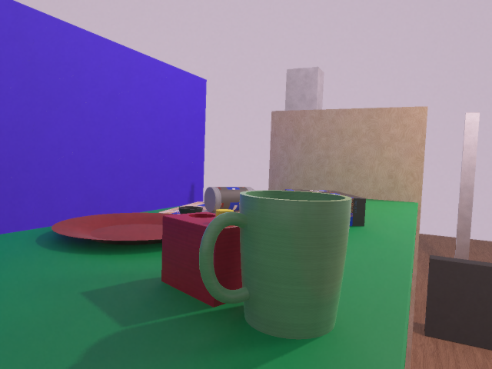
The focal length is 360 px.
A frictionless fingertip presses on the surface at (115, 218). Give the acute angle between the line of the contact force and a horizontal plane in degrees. 76
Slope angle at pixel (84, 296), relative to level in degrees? 0
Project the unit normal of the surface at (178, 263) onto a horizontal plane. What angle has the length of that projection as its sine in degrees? 90
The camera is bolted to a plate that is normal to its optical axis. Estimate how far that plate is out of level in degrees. 86
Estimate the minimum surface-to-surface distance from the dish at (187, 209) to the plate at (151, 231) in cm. 7
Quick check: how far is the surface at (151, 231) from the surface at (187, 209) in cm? 18
